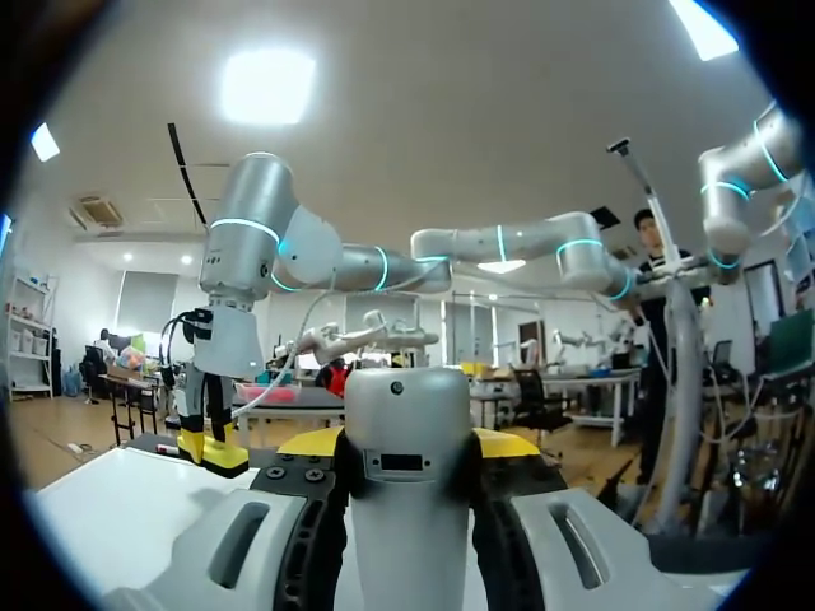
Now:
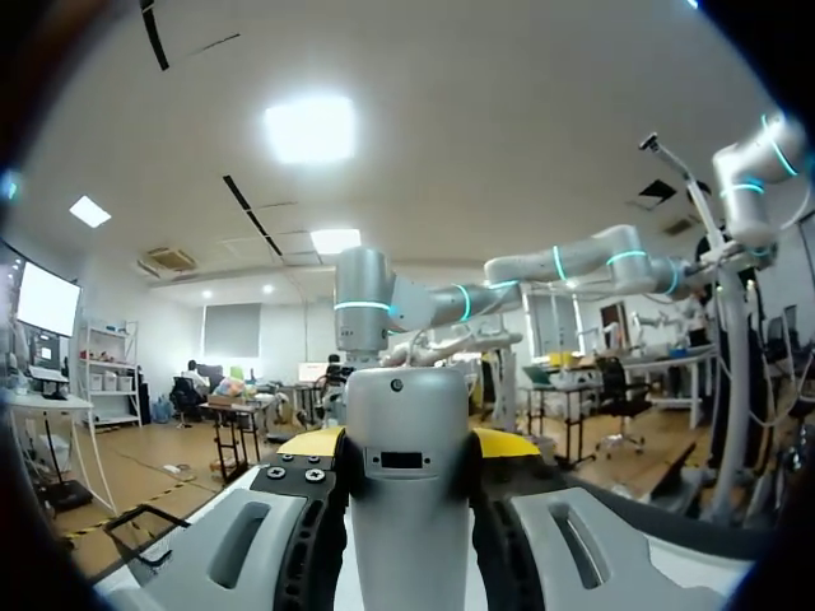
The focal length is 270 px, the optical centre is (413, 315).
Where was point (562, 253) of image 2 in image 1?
[506, 233]
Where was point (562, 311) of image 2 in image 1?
[479, 322]
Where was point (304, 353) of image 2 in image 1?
hidden
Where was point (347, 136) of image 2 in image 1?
[298, 101]
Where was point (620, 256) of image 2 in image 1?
[575, 243]
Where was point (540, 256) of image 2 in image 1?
[480, 233]
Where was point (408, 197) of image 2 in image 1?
[342, 180]
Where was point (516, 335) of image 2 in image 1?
[432, 336]
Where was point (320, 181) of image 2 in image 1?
[258, 146]
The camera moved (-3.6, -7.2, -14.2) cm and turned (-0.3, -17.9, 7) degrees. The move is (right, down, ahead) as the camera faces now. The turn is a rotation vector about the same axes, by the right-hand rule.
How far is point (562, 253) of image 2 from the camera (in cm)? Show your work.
Match in image 1: (506, 233)
Lens distortion: too large to triangulate
Depth ≈ 65.7 cm
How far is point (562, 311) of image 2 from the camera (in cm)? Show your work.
Match in image 1: (479, 322)
Lens distortion: too large to triangulate
Depth ≈ 472.0 cm
